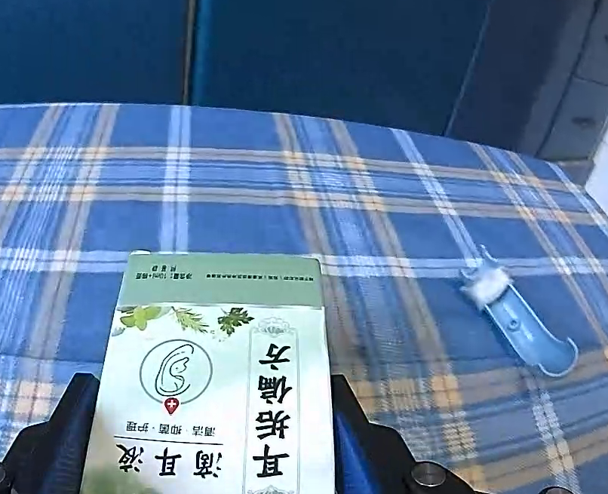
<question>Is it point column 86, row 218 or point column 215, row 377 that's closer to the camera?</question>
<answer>point column 215, row 377</answer>
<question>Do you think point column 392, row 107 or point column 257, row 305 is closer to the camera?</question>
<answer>point column 257, row 305</answer>
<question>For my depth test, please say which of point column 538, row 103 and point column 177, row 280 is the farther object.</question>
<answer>point column 538, row 103</answer>
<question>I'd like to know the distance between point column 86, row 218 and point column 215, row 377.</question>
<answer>13.2cm</answer>
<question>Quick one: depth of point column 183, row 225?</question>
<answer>20.6cm</answer>
